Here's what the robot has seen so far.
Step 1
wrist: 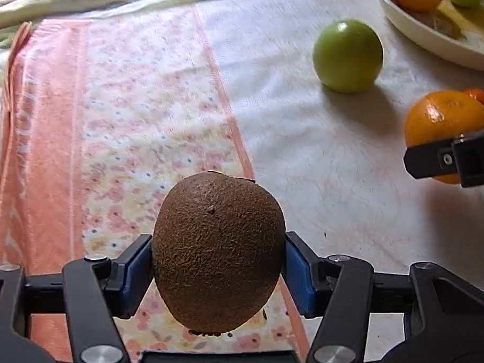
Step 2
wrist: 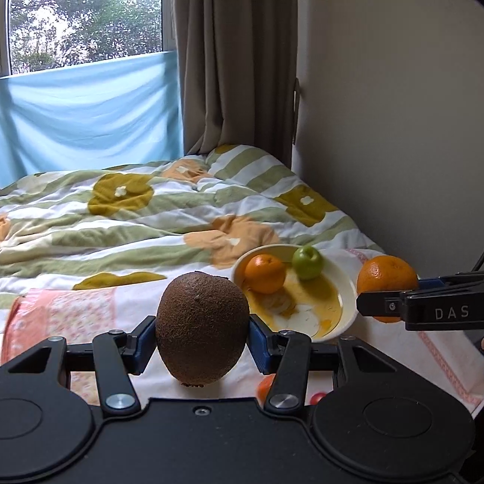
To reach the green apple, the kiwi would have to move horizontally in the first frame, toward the right.
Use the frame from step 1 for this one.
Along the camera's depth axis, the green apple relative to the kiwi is farther.
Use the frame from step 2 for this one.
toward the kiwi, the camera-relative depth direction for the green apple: closer
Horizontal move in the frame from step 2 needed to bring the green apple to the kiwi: left.
